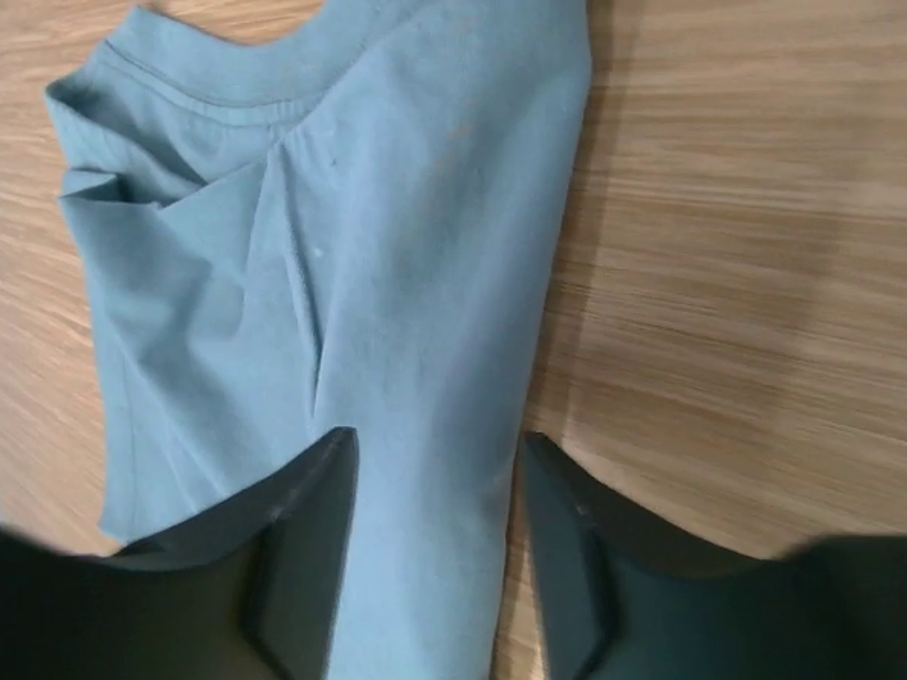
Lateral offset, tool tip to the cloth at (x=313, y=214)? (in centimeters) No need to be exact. 4 cm left
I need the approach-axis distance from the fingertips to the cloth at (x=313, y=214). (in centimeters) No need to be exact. 8 cm
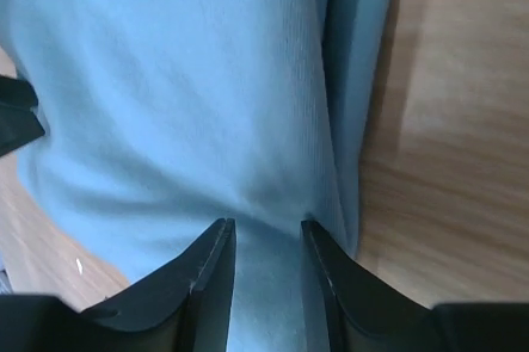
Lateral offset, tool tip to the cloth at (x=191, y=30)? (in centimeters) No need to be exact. 2 cm left
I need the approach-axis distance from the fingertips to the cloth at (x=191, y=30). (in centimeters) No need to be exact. 5 cm
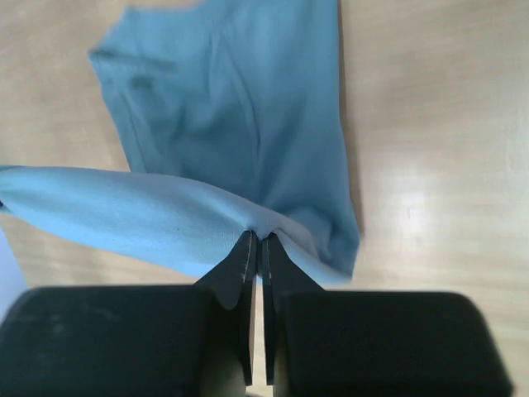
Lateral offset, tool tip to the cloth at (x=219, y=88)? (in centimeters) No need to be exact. 4 cm left
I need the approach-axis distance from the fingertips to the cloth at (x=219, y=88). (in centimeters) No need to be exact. 18 cm
